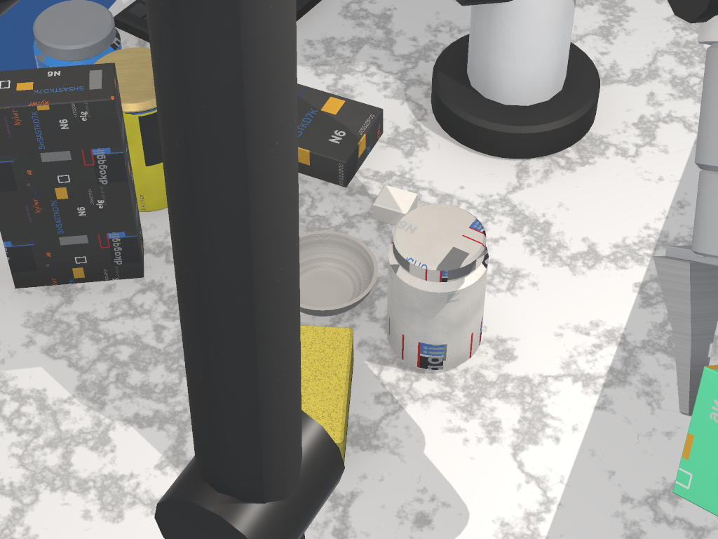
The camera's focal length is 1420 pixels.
Assess if the bowl at (334, 272) is at a larger distance from the camera than pixel (305, 71). (Y/N)
N
Assess if the block at (393, 204) is at a larger distance from the camera than pixel (278, 441). (Y/N)
Y
Assess if the box at (66, 177) is at a larger distance from the camera than pixel (211, 387). (Y/N)
Y
Assess if pixel (343, 250) is at a larger distance from the camera than pixel (499, 515). (Y/N)
Y
Assess if pixel (224, 205) is at a larger distance from the camera than pixel (500, 156). (Y/N)
N
